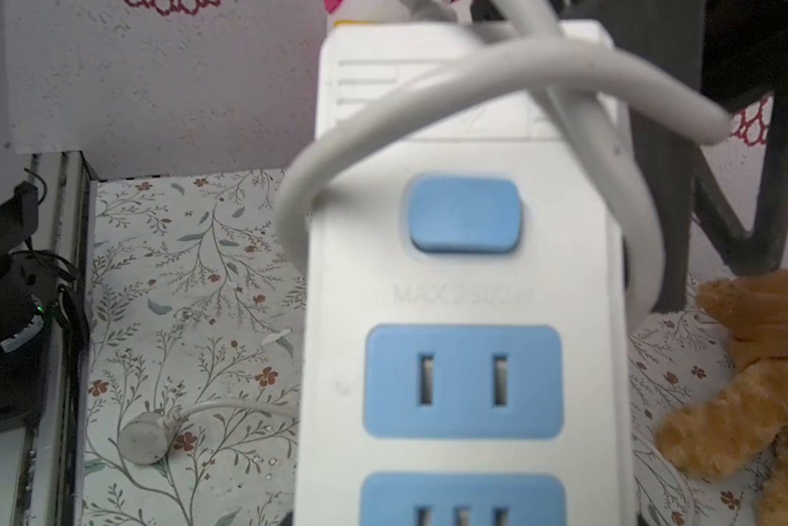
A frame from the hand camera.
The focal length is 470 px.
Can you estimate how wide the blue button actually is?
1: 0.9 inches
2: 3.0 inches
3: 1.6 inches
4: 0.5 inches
4

